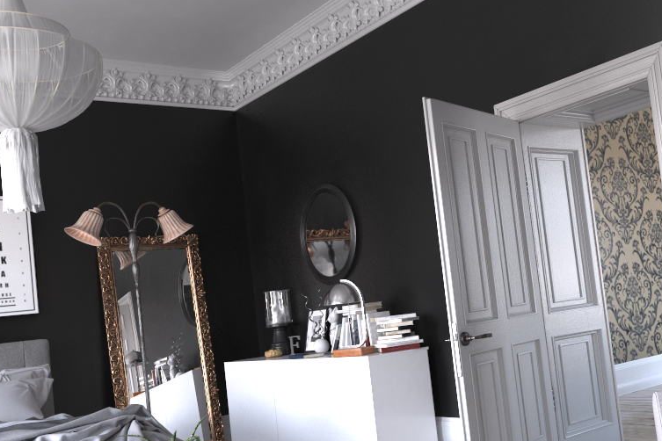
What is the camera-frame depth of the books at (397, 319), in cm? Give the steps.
Edge pixels: (376, 323), (417, 317)
Physical span parallel to the image plane ≈ 32.5 cm
Apparent span = √((417 − 376)² + (323 − 317)²) = 41 px
Focal length ≈ 780 px
Depth = focal length × physical span / apparent span = 780 × 32.5 / 41 = 618.3 cm
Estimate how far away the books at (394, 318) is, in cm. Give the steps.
Edge pixels: (375, 321), (416, 316)
Physical span parallel to the image plane ≈ 32.1 cm
Apparent span = √((416 − 375)² + (321 − 316)²) = 41 px
Depth = focal length × physical span / apparent span = 780 × 32.1 / 41 = 610.7 cm
